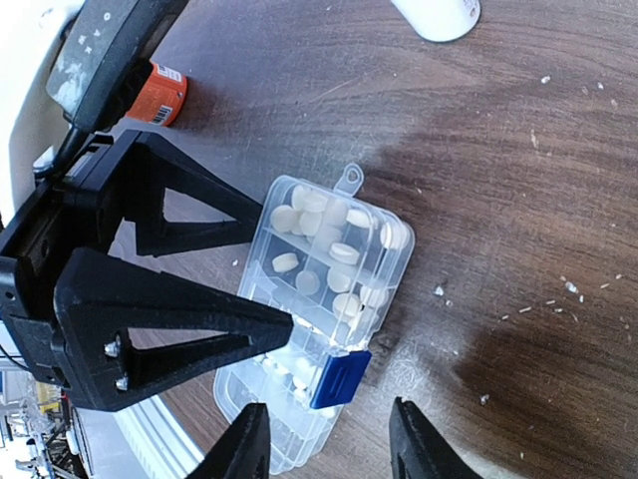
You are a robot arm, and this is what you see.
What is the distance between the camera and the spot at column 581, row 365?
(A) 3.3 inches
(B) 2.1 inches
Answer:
(A) 3.3 inches
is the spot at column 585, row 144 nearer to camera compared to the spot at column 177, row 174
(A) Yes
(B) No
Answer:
(A) Yes
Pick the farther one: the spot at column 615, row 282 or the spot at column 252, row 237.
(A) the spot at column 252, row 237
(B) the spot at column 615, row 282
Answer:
(A) the spot at column 252, row 237
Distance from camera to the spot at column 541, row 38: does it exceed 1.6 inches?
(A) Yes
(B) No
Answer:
(A) Yes
